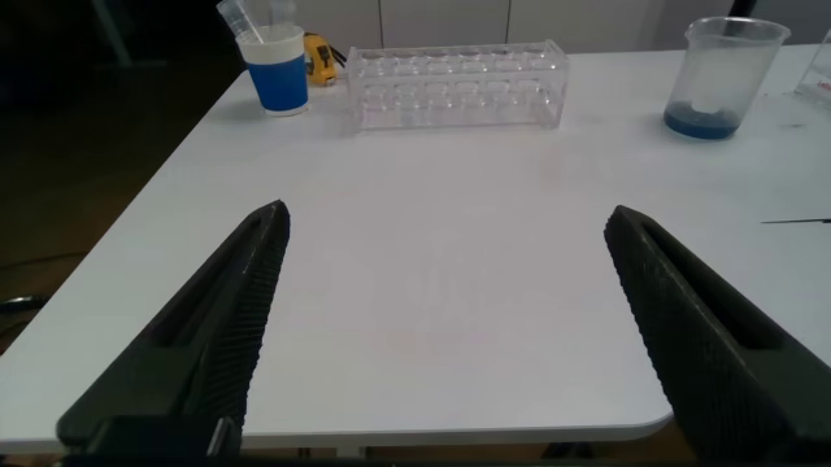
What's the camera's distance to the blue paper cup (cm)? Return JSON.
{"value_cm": 47.5}
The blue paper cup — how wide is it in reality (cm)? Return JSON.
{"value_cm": 6.3}
